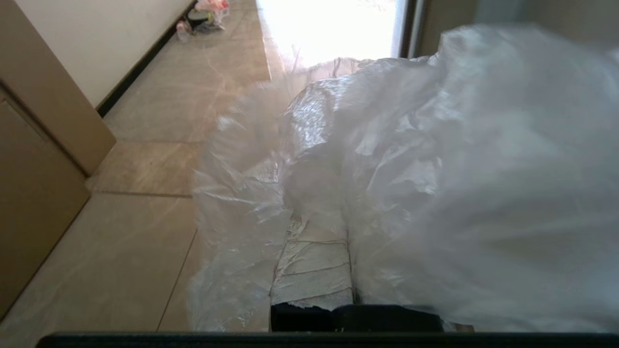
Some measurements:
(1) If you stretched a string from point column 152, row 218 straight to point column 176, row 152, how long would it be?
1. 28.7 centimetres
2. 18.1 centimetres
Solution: 1.
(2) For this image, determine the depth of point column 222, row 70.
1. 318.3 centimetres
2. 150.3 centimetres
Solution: 2.
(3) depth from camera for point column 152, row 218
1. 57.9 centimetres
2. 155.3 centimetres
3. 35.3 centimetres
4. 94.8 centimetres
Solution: 4.
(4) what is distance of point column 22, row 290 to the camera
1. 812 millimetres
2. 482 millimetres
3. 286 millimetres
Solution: 1.
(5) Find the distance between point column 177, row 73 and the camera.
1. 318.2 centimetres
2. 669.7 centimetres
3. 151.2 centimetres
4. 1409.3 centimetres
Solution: 3.
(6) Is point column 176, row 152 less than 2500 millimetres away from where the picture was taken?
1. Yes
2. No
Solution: 1.
